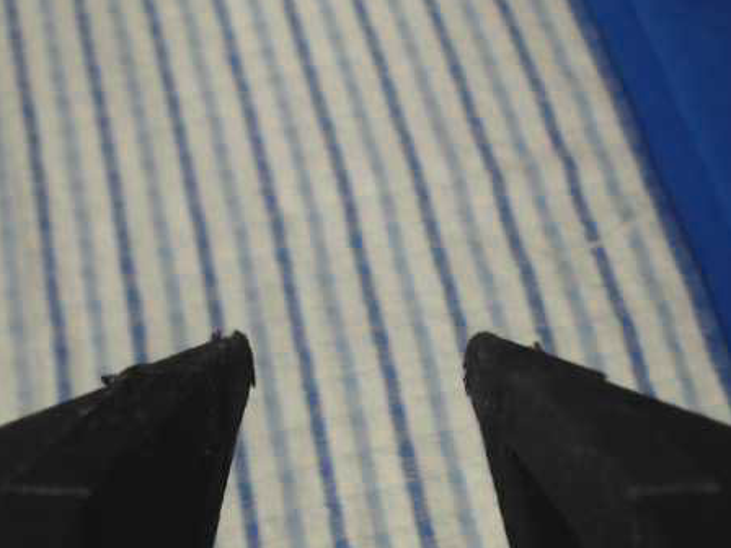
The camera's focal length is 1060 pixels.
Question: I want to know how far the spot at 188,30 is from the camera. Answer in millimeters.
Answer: 428

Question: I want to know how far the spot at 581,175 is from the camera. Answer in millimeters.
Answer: 395

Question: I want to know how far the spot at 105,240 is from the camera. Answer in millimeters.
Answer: 386

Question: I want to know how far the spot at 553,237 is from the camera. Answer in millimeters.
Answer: 383

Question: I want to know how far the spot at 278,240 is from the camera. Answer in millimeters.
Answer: 385

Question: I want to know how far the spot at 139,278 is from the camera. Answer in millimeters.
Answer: 379

